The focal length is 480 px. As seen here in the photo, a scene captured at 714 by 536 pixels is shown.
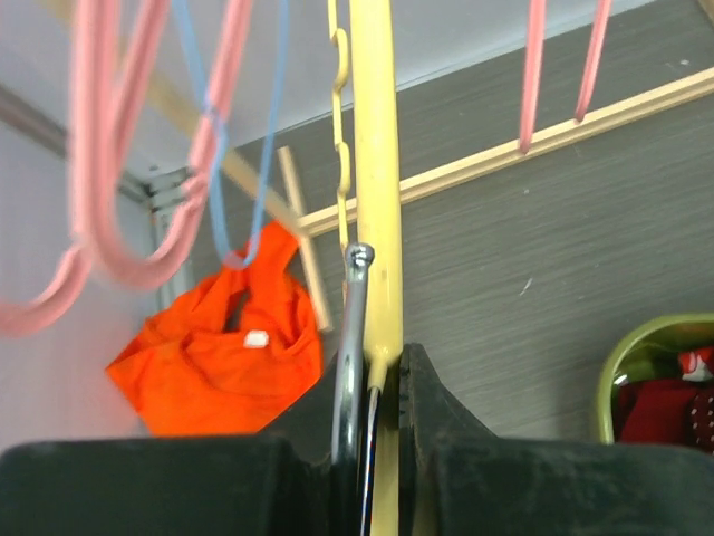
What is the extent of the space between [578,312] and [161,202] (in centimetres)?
62.9

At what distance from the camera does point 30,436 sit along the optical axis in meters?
0.501

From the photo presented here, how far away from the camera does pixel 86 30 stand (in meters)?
0.205

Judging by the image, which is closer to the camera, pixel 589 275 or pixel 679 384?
pixel 679 384

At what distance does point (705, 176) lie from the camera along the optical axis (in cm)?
53.7

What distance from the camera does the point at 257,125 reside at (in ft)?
2.378

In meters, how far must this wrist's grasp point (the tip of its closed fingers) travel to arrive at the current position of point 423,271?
0.458

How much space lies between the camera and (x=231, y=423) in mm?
566

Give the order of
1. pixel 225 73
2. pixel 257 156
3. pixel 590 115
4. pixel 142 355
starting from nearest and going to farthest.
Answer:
pixel 225 73 < pixel 590 115 < pixel 142 355 < pixel 257 156

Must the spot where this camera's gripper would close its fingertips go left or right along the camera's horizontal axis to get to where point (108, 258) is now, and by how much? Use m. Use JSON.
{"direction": "left", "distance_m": 0.119}

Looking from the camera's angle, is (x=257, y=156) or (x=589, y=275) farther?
(x=257, y=156)

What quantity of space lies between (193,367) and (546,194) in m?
0.479

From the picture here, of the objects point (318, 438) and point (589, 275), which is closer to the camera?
point (318, 438)

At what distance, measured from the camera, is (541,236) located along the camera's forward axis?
22.51 inches

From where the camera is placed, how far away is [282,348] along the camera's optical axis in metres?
0.577

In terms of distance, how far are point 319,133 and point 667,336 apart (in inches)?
20.40

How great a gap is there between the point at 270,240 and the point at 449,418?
1.890 feet

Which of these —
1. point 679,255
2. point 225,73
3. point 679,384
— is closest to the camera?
point 225,73

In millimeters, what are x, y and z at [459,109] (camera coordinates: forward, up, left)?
(657, 218, -142)

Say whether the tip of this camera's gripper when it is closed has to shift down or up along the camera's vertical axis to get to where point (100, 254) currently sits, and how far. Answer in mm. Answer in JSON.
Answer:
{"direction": "up", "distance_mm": 25}

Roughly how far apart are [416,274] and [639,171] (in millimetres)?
298

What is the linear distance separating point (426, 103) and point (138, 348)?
1.710 ft

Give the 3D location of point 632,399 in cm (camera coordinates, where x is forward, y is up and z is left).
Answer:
(41.9, -11.9, -25.0)

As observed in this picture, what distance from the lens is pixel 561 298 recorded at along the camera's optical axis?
1.783 feet

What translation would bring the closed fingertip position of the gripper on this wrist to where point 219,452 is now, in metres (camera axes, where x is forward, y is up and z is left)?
(-0.116, 0.006, 0.016)

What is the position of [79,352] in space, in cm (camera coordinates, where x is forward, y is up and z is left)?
(59.5, -10.1, 33.2)

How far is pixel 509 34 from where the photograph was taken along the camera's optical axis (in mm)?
658
